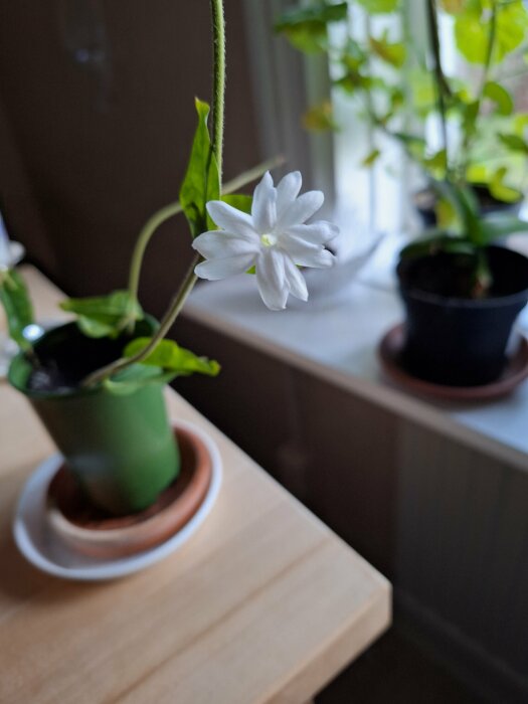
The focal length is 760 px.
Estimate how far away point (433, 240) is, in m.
0.564
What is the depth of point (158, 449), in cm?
47.8
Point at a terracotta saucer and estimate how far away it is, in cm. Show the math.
Location: (133, 526)
Edge pixels: (54, 534), (209, 480)
Span in pixels = √((209 − 54)² + (534 − 480)²) = 164 px
Physical span ≈ 10.4 cm
Depth = focal length × physical span / span in pixels = 760 × 10.4 / 164 = 48.2 cm
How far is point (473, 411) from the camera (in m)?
0.559
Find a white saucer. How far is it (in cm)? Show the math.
Location: (88, 565)
Edge pixels: (17, 543), (216, 497)
Span in pixels = √((216 − 17)² + (543 − 497)²) = 204 px
Physical span ≈ 12.7 cm
Depth = focal length × physical span / span in pixels = 760 × 12.7 / 204 = 47.3 cm
